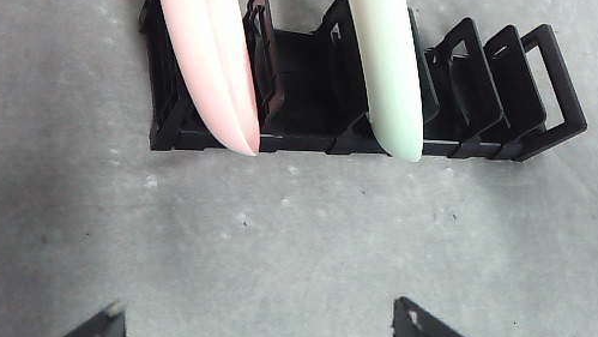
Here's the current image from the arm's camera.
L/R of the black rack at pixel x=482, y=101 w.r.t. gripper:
right
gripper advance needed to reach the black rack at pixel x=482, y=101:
15.4 inches
